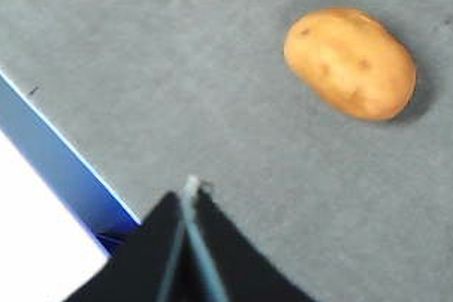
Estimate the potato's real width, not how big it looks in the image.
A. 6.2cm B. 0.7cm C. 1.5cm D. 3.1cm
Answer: A
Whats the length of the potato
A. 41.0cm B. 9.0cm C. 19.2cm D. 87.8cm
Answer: B
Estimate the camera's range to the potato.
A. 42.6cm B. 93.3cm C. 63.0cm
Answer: A
